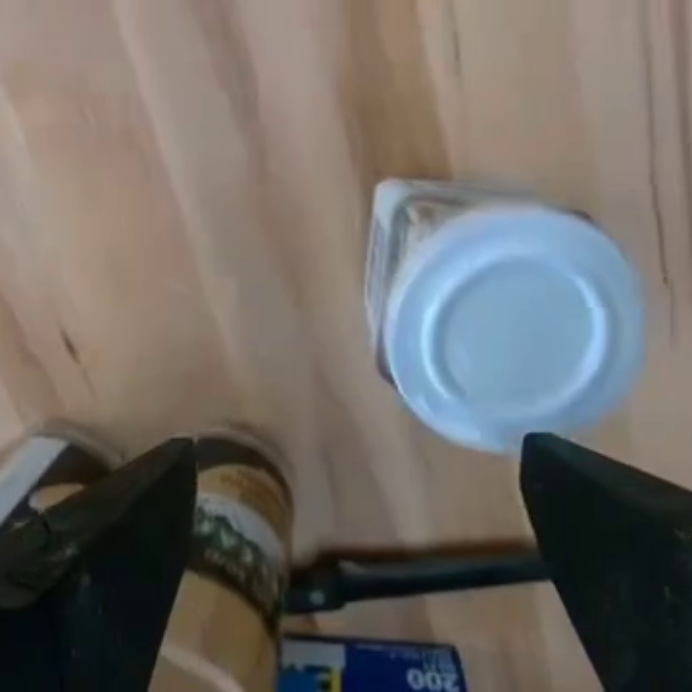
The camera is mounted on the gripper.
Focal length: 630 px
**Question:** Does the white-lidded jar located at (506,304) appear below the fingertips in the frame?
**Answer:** no

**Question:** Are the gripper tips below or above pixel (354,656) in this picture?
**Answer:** above

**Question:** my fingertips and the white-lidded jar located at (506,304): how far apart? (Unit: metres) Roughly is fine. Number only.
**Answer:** 0.04

